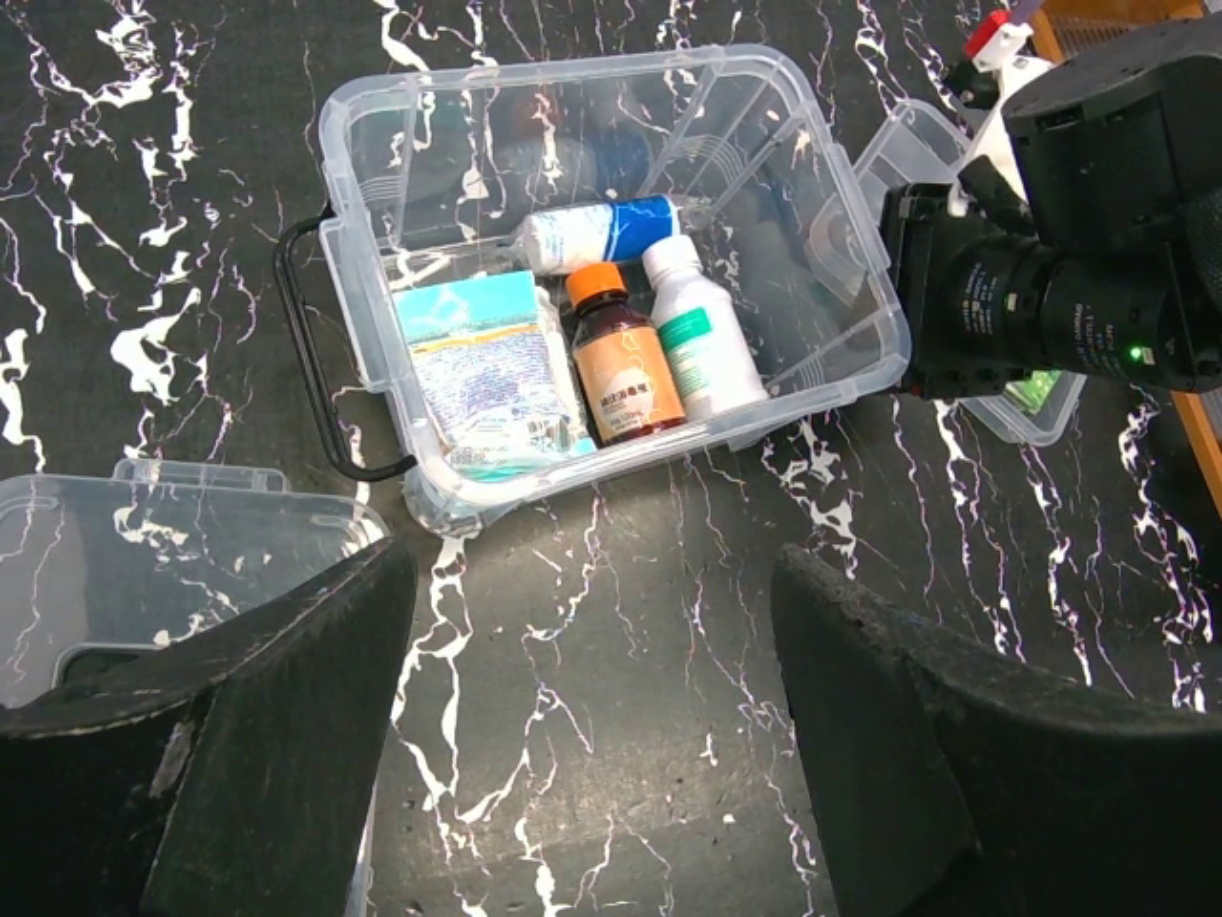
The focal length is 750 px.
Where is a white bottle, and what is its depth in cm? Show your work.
Pixel: (694, 316)
Opposite edges: (661, 339), (734, 312)
Size in the image = sqrt((734 - 661)^2 + (339 - 312)^2) = 78 px
Real size: about 4.0 cm
Distance = focal length * real size / size in the image = 750 * 4.0 / 78 = 38.5 cm
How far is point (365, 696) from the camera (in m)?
0.120
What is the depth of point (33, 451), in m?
0.322
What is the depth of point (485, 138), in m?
0.321
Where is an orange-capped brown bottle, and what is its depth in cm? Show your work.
Pixel: (617, 348)
Opposite edges: (577, 365), (658, 337)
Size in the image = sqrt((658 - 577)^2 + (365 - 337)^2) = 86 px
Real size: about 4.3 cm
Distance = focal length * real size / size in the image = 750 * 4.3 / 86 = 37.5 cm
